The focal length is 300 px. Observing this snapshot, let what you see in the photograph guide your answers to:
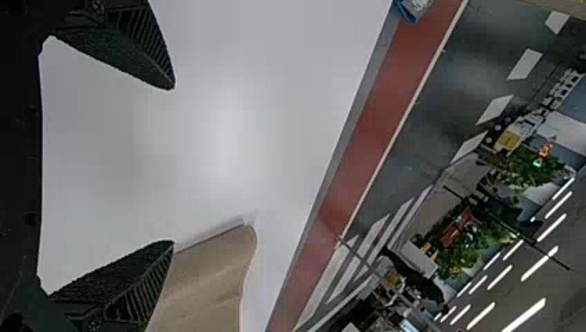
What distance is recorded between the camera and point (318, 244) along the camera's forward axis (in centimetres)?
335.8

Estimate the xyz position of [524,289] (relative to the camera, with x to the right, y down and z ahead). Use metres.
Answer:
(5.034, 2.720, 6.445)

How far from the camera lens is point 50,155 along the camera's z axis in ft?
0.72

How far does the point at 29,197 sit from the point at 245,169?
28.9 centimetres

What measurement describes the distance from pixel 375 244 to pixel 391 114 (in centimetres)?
332.0

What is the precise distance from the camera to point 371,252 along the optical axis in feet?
18.16

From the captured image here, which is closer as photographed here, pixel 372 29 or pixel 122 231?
pixel 122 231

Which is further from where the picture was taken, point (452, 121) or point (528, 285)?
point (528, 285)

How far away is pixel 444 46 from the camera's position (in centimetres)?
267.2

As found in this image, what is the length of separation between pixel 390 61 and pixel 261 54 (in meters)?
2.06

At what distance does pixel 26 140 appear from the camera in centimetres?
9.6

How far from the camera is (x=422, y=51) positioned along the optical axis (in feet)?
7.83

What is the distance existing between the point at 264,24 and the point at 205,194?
0.20m

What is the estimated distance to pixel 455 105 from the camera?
394.8 cm

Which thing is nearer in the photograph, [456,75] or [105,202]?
[105,202]

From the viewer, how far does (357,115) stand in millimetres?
2248

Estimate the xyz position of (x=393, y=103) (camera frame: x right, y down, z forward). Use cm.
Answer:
(85.9, -53.0, 256.6)

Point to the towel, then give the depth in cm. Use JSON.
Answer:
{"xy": [208, 282], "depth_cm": 42.4}
